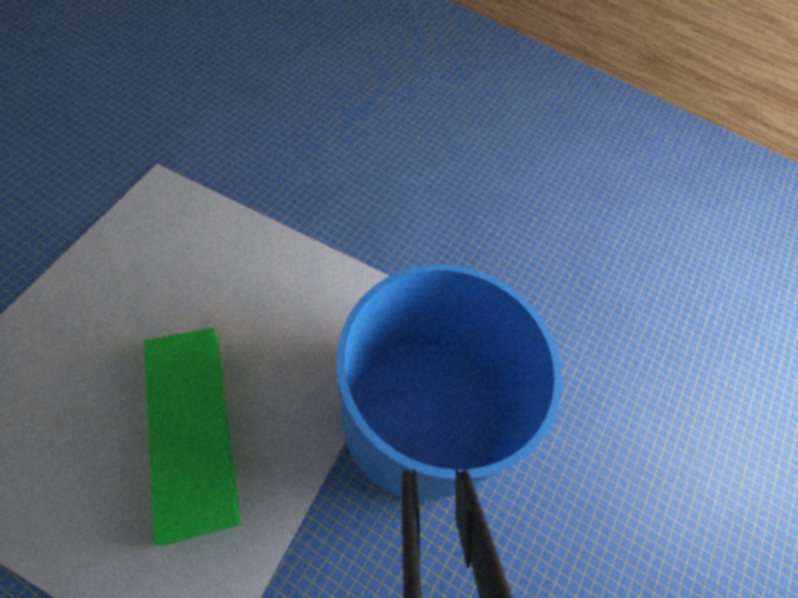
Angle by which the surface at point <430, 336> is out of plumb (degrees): 2 degrees
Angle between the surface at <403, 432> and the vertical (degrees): 90 degrees
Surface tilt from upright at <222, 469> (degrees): 89 degrees
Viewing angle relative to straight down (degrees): 29 degrees
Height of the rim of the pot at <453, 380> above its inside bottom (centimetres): 11.3 cm
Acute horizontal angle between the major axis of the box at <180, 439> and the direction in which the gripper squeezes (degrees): 75 degrees
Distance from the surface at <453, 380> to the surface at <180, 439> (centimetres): 21.2 cm
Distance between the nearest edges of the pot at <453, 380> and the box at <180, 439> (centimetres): 8.2 cm
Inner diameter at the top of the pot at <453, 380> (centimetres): 12.8 cm
